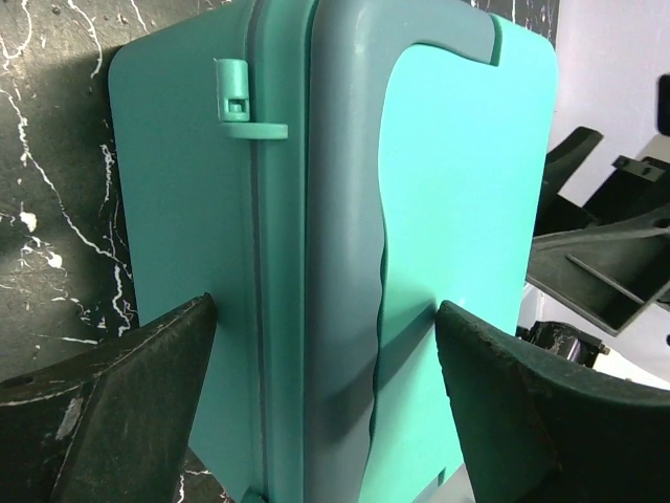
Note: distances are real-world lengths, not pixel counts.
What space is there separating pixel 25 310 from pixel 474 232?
20.3 cm

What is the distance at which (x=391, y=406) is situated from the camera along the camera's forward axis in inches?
5.43

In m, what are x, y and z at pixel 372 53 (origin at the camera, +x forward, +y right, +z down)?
(0.096, 0.010, -0.047)

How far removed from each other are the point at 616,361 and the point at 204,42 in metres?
0.555

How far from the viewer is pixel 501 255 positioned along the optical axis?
17.7cm

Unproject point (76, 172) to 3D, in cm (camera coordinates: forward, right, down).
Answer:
(19.2, -11.9, -3.9)

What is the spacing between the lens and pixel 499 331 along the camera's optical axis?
0.108 meters

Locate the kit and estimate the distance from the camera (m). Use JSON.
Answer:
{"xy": [345, 210], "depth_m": 0.102}

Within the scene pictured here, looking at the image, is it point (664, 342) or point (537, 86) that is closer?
point (537, 86)

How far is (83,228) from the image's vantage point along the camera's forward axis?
0.656ft

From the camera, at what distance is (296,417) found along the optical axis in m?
0.121

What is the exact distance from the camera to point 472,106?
5.18 inches

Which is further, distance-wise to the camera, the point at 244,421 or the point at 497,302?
the point at 497,302

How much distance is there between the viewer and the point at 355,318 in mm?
113

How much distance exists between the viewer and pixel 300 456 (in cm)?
12.4

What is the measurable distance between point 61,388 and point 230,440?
9.8 cm

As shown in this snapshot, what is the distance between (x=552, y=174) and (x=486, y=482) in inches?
10.61

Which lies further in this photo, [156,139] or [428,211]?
[156,139]
